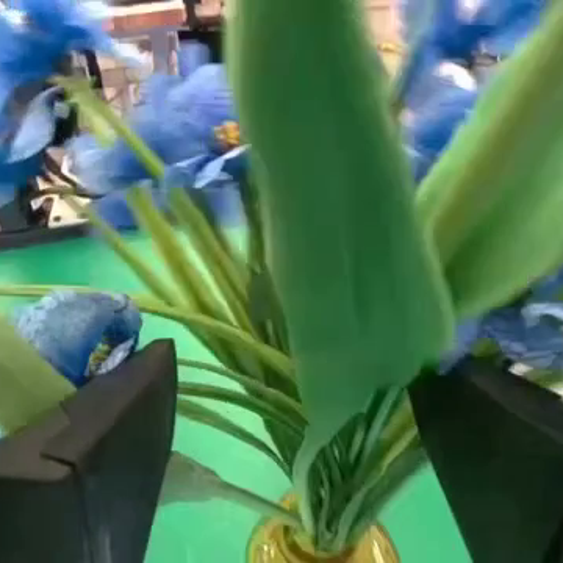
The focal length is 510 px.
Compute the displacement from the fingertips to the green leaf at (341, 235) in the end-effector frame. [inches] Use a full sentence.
Move 0.2 inches to the right, 1.3 inches up and 0.7 inches back.

